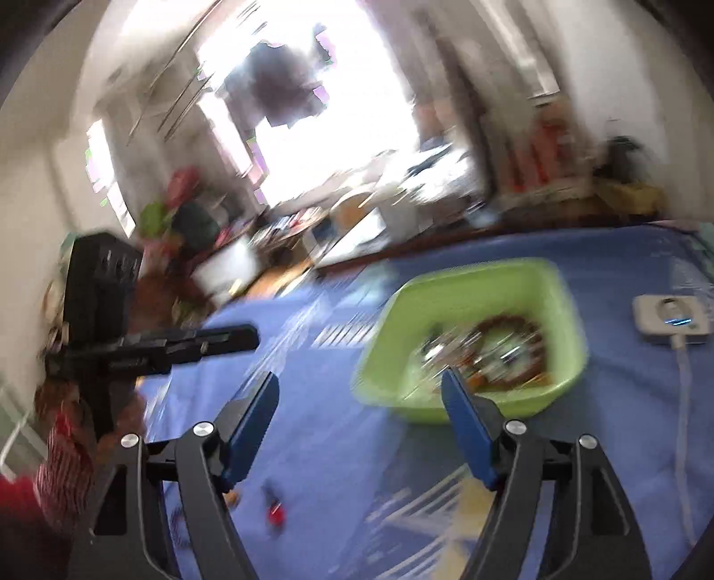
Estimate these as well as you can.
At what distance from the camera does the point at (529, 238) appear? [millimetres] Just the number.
320
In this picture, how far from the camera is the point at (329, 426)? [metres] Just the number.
0.254
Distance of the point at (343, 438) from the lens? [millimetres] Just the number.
234
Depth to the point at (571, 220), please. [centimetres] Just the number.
30.7
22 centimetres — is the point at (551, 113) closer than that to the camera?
nope
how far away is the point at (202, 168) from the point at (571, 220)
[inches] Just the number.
107.4
